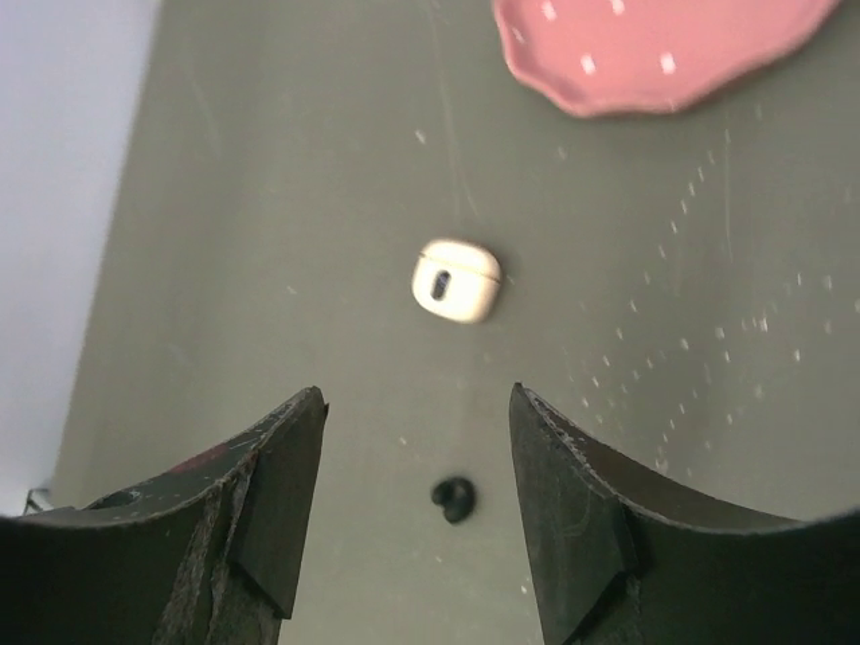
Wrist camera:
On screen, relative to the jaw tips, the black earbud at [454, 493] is lower.
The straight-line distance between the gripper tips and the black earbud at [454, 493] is 0.171 meters.
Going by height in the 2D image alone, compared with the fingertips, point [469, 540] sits lower.
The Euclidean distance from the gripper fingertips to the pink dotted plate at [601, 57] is 0.240 meters.
